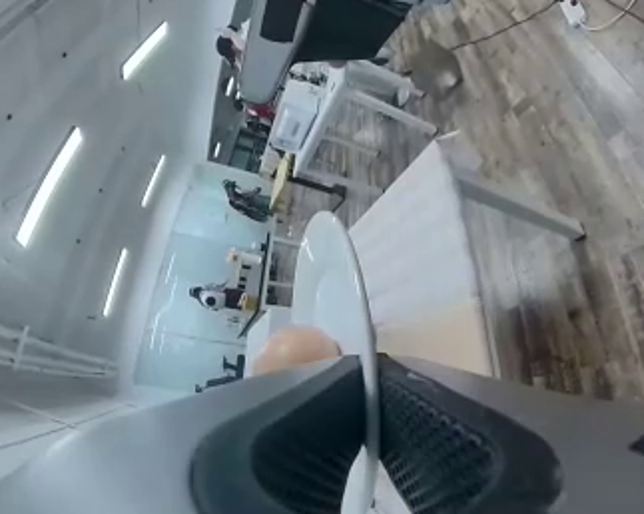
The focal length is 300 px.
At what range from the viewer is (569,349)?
0.828 metres

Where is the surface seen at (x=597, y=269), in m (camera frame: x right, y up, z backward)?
(0.905, -0.074, -0.769)

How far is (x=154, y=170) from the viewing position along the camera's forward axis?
5.355 metres

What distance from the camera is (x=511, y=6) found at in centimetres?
116.6

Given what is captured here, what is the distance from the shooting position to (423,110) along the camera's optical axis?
1.946 metres

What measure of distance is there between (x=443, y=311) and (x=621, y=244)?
773 millimetres

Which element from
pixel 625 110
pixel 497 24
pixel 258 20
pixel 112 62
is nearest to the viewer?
pixel 258 20

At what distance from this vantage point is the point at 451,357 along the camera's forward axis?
0.454 metres

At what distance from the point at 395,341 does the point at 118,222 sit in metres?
6.068

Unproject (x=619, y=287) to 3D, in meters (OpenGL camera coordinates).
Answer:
(0.920, -0.132, -0.691)

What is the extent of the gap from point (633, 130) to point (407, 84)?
1.668 m

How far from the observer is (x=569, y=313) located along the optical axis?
0.850 metres

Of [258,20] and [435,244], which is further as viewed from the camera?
[435,244]

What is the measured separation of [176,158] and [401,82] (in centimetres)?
493.3

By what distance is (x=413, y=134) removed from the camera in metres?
2.012

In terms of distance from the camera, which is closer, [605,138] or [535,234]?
[605,138]

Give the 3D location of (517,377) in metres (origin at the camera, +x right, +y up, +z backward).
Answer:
(0.738, -0.493, -1.004)

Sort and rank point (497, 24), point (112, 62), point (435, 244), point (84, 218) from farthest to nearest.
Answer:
point (84, 218) → point (112, 62) → point (497, 24) → point (435, 244)

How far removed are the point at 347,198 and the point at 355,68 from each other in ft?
4.444

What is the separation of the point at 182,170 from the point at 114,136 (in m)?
1.387

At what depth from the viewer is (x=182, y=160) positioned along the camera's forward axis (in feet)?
17.745

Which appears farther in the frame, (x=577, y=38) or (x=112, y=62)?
(x=112, y=62)

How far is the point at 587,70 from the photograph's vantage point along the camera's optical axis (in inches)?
30.99
